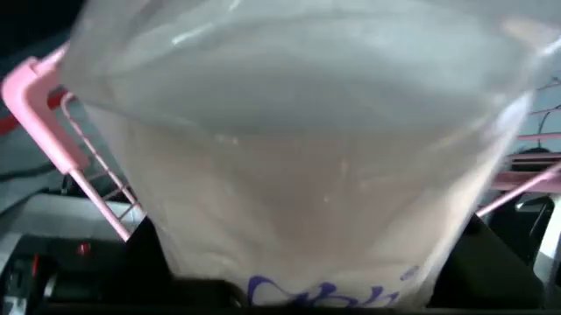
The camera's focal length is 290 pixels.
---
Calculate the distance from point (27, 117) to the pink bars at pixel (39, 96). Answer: 2.2 cm
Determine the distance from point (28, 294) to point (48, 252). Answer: 10.6 cm
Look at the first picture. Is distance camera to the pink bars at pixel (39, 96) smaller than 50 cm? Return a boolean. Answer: True
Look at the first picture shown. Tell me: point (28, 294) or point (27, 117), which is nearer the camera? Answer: Point (27, 117)
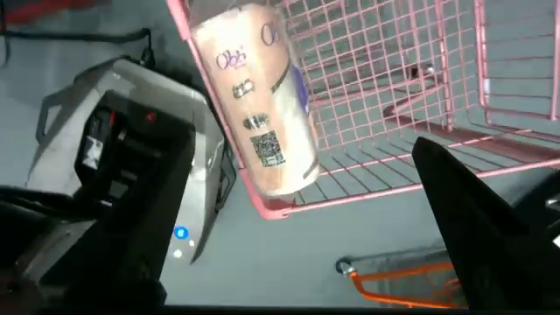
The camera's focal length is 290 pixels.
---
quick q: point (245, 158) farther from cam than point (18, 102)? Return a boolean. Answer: False
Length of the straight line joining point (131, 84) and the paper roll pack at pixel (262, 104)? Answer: 62.6 cm
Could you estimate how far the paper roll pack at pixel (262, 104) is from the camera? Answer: 28.6 cm
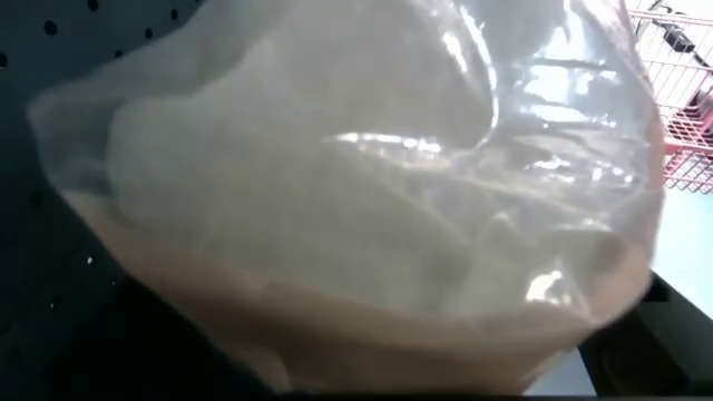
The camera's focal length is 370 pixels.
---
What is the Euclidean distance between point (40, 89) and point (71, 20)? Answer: 3.6 cm
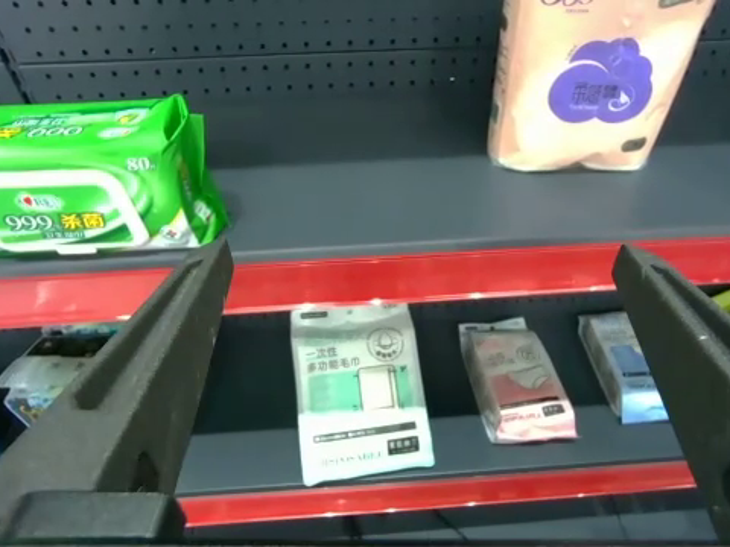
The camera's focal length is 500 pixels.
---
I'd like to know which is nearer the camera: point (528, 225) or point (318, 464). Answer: Point (528, 225)
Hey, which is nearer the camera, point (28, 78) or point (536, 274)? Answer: Point (536, 274)
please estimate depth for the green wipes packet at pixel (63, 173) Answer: 35.3 cm
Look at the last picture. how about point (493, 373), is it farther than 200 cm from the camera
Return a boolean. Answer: False
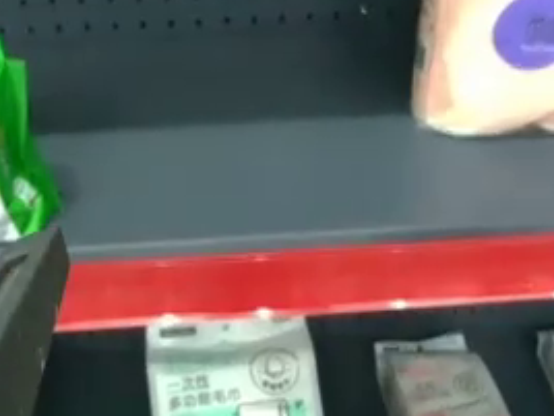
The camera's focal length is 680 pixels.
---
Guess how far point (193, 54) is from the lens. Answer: 61.4 cm
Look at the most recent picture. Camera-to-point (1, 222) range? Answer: 38.9 cm
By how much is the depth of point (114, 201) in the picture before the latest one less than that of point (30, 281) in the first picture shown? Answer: 28.9 cm
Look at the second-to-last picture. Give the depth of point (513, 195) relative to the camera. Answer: 43.6 cm
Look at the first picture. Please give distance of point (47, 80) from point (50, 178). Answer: 79.8 cm
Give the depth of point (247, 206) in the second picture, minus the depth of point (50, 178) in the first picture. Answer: 30.4 cm
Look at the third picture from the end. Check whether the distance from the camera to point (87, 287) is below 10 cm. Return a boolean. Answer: False
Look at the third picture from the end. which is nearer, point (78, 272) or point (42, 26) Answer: Point (42, 26)
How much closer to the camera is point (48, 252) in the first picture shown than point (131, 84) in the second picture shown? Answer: 11.8 cm
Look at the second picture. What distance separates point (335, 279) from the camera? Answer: 140.3 cm
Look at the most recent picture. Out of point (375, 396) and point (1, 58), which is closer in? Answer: Point (1, 58)
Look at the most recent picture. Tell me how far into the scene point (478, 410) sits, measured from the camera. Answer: 72.1 cm
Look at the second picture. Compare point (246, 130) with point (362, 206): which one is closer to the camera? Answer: Point (246, 130)
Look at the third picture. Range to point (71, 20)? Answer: 17.1 cm
